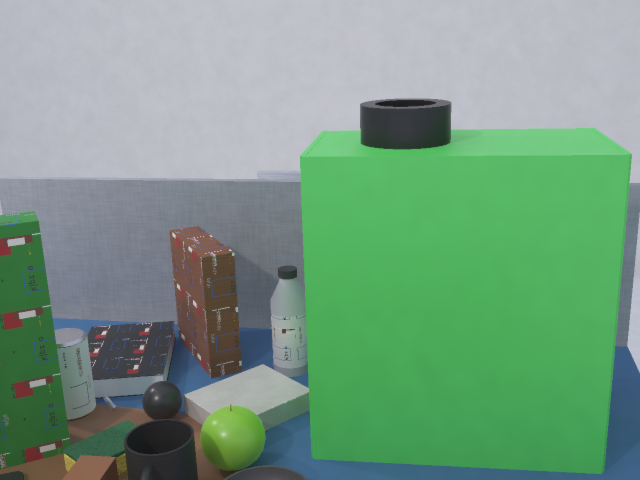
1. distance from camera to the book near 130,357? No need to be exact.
Along the camera's viewing axis, the book near 130,357 is 1219mm out.
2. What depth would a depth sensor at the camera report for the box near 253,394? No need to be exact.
The estimated depth of the box near 253,394 from the camera is 1090mm.
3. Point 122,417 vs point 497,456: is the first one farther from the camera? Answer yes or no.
yes
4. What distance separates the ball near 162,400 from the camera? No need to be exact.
The ball near 162,400 appears at a camera distance of 1058mm.
